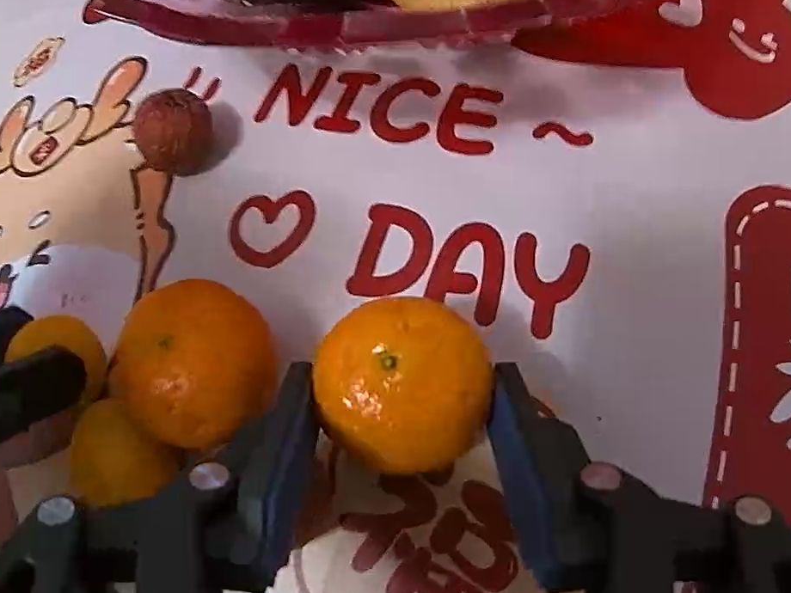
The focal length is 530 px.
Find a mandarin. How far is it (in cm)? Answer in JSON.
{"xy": [401, 383], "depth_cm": 10.2}
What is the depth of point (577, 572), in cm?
6.5
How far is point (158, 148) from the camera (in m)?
0.172
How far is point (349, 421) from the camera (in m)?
0.103
